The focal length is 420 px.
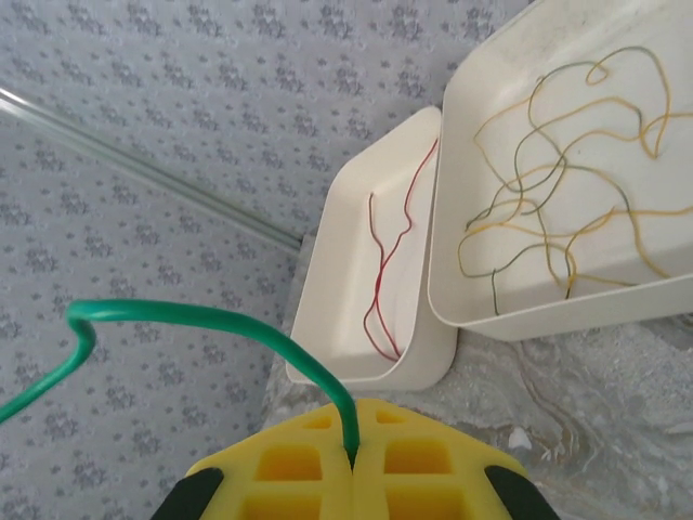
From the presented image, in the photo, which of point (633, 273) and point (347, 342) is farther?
point (347, 342)

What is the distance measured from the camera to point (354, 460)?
66 millimetres

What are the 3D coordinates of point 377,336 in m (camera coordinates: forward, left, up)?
(0.566, -0.039, -0.101)

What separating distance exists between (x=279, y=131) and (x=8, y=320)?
0.513 meters

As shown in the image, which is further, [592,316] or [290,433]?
[592,316]

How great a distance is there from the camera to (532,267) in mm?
410

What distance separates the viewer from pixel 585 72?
45.4 cm

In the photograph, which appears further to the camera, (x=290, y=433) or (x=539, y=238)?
(x=539, y=238)

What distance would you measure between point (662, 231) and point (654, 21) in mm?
233

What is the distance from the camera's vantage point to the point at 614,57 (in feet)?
1.414

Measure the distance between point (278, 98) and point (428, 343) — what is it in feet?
1.436

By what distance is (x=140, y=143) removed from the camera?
30.96 inches

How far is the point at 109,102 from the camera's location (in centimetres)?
70.2

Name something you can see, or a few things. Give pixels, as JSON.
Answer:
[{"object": "green cable", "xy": [217, 321]}]

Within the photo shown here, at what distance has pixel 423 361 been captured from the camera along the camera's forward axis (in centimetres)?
41.5

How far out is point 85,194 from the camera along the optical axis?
0.759 metres

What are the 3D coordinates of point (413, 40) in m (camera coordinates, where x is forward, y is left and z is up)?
(0.522, -0.081, 0.273)

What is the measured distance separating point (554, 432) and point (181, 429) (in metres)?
0.632
